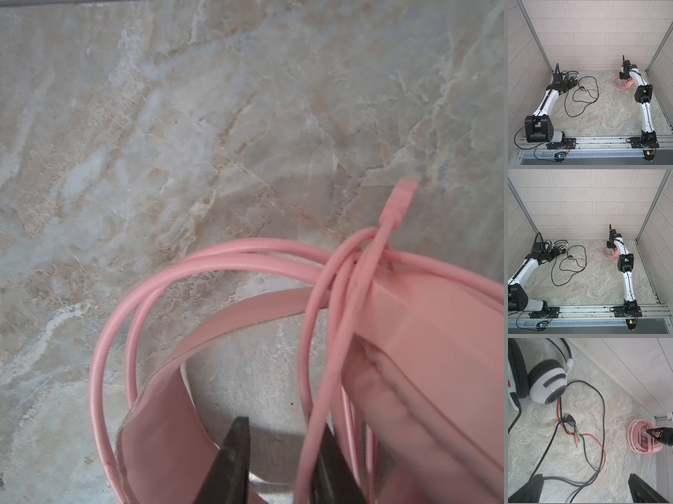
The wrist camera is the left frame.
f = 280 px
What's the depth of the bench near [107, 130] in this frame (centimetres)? 17.3 cm
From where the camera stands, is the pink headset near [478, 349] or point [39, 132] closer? the pink headset near [478, 349]
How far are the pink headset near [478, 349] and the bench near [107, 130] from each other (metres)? 0.194 m
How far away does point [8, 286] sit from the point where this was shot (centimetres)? 18.8 cm
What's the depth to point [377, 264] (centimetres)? 8.6 cm
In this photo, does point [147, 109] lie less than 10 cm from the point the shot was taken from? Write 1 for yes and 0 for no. 0
